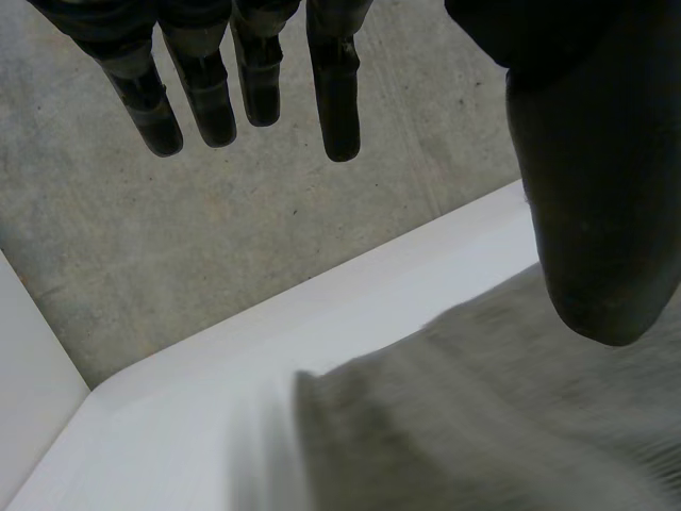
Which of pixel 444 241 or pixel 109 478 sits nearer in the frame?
pixel 109 478

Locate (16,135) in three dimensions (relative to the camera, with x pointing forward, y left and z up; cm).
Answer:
(50.8, 39.9, 15.1)

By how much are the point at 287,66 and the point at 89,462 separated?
1.687 ft

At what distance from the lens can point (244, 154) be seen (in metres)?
0.58

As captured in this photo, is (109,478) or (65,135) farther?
(65,135)

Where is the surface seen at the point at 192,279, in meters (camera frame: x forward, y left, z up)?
(0.585, 0.210, -0.029)

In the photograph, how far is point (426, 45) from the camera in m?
0.62

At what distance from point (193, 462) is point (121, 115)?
17.43 inches

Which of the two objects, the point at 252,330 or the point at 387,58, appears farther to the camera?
the point at 387,58

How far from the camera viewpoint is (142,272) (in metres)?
0.57

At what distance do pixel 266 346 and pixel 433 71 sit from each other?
0.47 m

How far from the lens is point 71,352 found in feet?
1.83

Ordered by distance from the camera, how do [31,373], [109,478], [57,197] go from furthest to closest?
[57,197] → [31,373] → [109,478]

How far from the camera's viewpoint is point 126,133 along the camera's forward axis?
53.7 centimetres

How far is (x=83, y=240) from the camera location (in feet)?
1.78

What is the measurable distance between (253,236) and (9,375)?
31.6 centimetres

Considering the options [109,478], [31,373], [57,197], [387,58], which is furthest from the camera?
[387,58]

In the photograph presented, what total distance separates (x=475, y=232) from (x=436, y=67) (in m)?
0.28

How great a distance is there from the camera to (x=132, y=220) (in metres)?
0.56

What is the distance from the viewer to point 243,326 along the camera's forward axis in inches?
21.48

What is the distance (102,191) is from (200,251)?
0.14 metres

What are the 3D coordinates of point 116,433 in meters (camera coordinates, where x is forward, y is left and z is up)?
(0.392, 0.213, -0.166)

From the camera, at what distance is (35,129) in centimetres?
51.2
